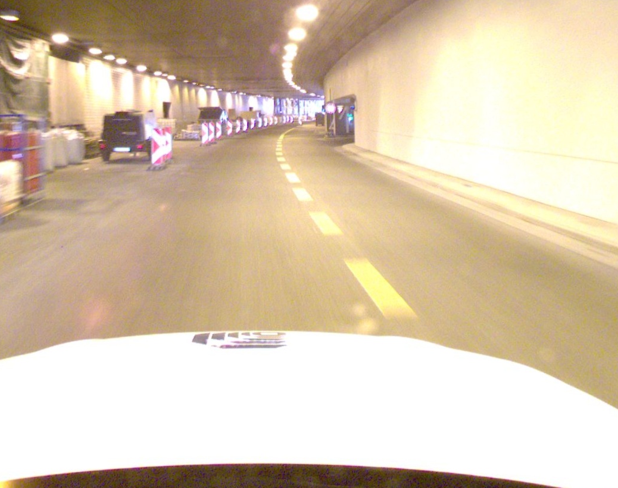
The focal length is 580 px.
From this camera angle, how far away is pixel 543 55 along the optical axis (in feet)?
29.1

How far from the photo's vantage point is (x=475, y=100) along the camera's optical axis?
37.9 feet

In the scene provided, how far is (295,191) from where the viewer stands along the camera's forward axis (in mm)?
11479

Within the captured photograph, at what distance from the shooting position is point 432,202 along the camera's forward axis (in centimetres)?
1021

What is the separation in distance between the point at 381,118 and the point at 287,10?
599 centimetres

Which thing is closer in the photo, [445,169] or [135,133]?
[445,169]

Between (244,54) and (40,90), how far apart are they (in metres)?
11.1

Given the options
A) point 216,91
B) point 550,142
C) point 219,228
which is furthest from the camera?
point 216,91

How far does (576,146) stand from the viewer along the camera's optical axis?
8.44 meters

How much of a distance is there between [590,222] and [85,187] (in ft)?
30.9

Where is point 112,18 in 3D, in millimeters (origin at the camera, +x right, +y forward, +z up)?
(-5775, 15414, 6400)

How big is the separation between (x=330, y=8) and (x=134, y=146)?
8206 mm

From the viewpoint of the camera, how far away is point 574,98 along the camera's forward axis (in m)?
8.26

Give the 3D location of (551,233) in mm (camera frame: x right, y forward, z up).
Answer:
(2907, 7692, 187)

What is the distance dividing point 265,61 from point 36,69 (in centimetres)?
1464

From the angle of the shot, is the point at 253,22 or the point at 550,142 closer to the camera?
the point at 550,142

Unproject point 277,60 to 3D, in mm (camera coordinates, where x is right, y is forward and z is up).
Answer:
(-1771, 30216, 9725)

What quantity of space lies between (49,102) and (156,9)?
6.97 meters

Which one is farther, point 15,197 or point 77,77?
point 77,77

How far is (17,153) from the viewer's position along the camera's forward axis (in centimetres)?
943

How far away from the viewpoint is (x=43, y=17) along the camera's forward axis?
49.4ft

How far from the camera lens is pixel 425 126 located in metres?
14.9

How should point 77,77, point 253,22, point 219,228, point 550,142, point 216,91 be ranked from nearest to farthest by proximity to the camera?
point 219,228, point 550,142, point 253,22, point 77,77, point 216,91
